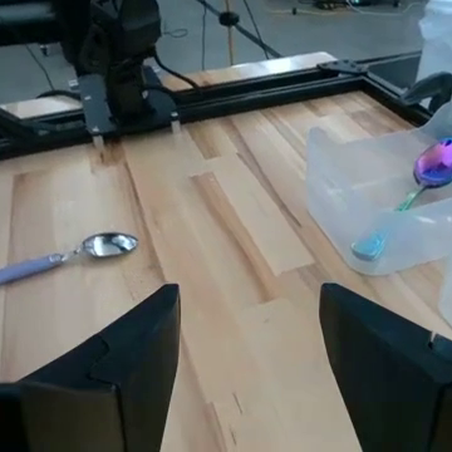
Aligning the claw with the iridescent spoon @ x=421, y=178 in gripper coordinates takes 0.20 m to the right and 0.04 m down.
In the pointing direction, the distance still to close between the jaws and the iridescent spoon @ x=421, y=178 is 0.31 m.
